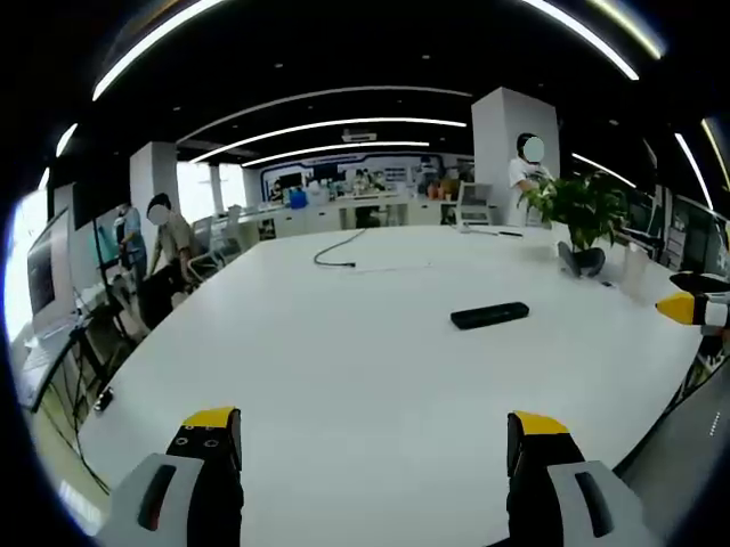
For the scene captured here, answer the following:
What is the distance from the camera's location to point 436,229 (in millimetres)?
1043

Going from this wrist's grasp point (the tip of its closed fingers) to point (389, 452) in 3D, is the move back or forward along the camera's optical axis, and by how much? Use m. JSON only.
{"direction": "forward", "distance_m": 0.062}

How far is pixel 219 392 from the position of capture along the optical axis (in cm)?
24.7

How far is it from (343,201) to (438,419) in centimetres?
312.2

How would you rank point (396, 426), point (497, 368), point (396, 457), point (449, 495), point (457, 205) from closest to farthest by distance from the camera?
point (449, 495) → point (396, 457) → point (396, 426) → point (497, 368) → point (457, 205)

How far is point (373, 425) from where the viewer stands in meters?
0.216

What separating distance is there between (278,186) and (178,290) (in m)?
3.515

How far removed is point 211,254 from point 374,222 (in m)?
2.372

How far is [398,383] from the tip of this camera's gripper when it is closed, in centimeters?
15.7

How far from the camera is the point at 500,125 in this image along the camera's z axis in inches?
86.78

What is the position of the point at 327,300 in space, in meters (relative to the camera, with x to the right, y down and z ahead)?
(-0.100, 0.014, 0.475)

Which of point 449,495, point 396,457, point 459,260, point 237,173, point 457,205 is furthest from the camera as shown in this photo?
point 237,173

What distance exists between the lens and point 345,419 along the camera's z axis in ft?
0.733

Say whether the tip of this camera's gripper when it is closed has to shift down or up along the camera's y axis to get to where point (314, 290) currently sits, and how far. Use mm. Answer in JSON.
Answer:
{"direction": "up", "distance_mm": 58}

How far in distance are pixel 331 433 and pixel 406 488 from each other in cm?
9.3

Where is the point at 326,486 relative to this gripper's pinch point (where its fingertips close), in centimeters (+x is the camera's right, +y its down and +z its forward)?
(-4.1, 11.4, 2.9)

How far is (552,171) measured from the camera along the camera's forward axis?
2.337 metres

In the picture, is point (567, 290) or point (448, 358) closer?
point (448, 358)

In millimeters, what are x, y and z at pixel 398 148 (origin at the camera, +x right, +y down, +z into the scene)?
(472, -3286, 4758)

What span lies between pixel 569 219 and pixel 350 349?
0.733m

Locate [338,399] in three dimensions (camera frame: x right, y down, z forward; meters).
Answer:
(-0.045, 0.119, 0.250)

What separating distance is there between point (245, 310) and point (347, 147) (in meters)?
5.442

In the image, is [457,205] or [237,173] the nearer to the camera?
[457,205]

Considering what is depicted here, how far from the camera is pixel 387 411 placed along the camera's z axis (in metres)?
0.231

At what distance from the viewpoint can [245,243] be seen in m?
2.513

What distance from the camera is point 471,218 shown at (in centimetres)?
258.2

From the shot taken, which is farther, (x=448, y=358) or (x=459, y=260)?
(x=459, y=260)
